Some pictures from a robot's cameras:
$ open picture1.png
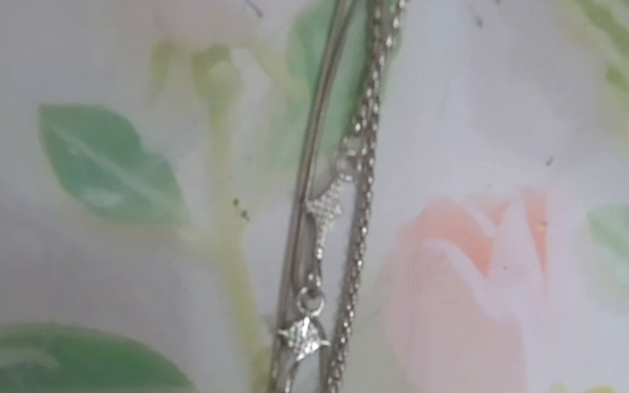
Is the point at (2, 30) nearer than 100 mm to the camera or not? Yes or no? Yes.
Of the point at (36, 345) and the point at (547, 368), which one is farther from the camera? The point at (547, 368).
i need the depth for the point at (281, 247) 91 mm.
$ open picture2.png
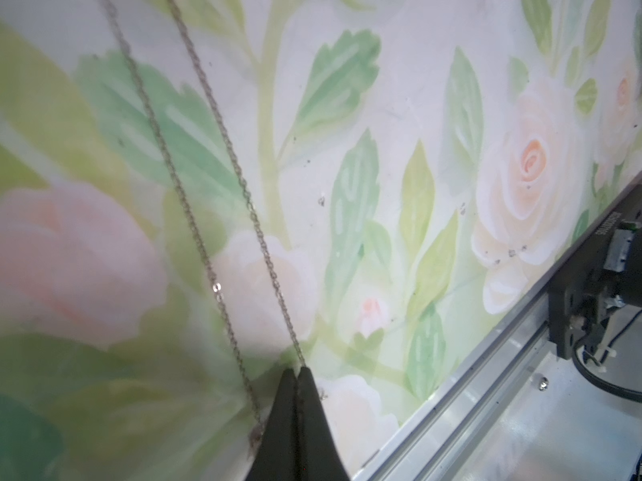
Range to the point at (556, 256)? 214 mm.
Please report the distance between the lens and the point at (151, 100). 63 mm.
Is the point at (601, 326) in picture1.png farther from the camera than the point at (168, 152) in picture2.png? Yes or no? Yes.
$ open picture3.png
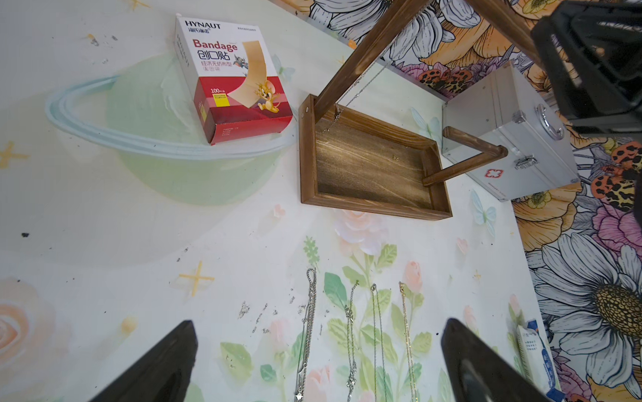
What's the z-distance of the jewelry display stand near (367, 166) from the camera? 440 mm.
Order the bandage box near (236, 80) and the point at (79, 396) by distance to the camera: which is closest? The point at (79, 396).
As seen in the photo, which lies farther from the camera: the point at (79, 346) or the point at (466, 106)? The point at (466, 106).
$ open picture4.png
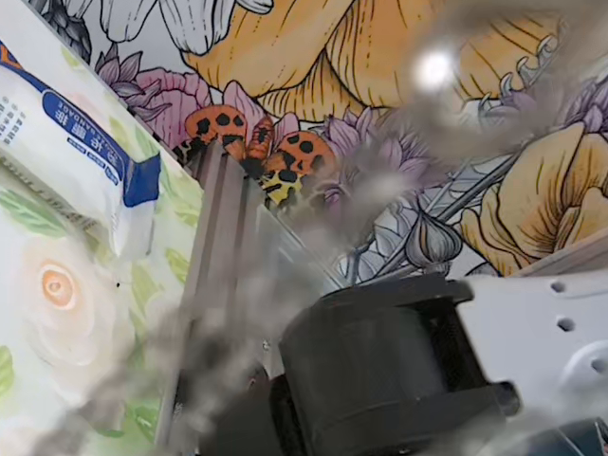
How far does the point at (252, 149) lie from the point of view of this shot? 601 mm.
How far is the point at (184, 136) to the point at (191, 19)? 97 mm.
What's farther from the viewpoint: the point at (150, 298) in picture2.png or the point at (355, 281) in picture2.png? The point at (355, 281) in picture2.png.
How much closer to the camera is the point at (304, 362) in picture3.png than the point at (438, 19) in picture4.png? 251 mm.
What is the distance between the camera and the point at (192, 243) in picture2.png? 73 mm.
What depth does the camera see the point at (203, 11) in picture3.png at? 358 mm.
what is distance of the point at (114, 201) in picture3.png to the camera 247 mm.
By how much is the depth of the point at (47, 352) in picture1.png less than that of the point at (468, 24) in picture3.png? 431 mm.
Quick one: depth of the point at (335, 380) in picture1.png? 92 mm.
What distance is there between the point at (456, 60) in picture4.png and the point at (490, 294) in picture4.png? 301 mm.
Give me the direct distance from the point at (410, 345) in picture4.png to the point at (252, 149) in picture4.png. 346 mm.
